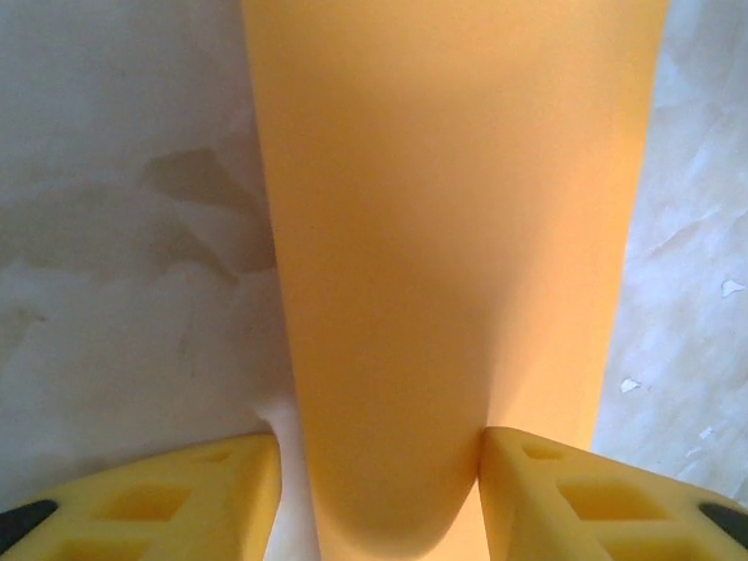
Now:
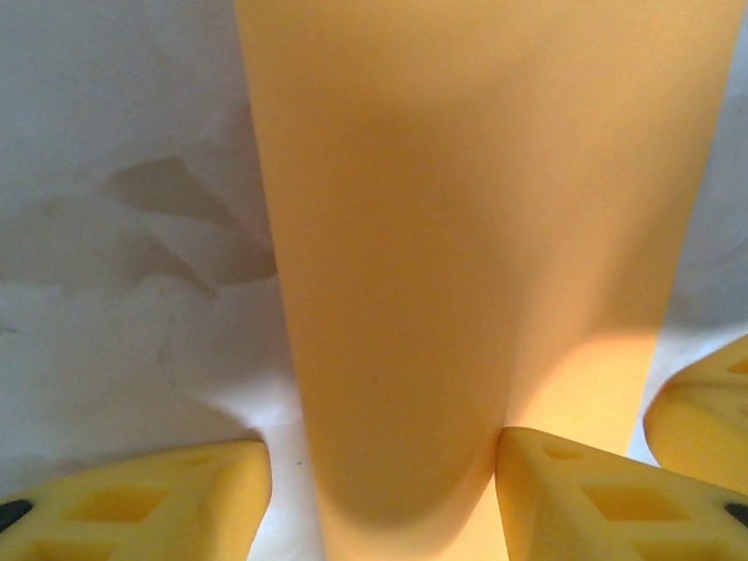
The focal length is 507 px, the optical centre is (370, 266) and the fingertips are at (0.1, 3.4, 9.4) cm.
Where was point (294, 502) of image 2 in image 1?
[300, 500]
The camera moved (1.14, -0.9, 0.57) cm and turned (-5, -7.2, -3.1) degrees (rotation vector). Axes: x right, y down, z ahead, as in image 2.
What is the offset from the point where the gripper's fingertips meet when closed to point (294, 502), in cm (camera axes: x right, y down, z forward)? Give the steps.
Same point in image 1: (300, 500)
Lens distortion: small
Without the rotation = (300, 500) rotated by (5, 7.2, 3.1) degrees = (355, 444)
Parallax in x = 355 - 294 = 61 px
Pixels from centre = 355 - 370 = -15 px
Depth = (focal length * move right - pixels from centre * move ahead) / parallax = (507 * 1.14 - (-15) * 0.57) / 61 = (577.98 - (-8.55)) / 61 = 586.53 / 61 = 9.6 cm
Right of the camera = (x - centre x) * depth / focal length = (294 - 370) * 9.6 / 507 = -1.4 cm
Down from the camera = (y - centre y) * depth / focal length = (502 - 266) * 9.6 / 507 = 4.5 cm
Offset = (right, down, depth) - fingertips = (-1.4, 4.5, 9.6) - (0.1, 3.4, 9.4) = (-1.5, 1.1, 0.2) cm
Between the fingers? maybe
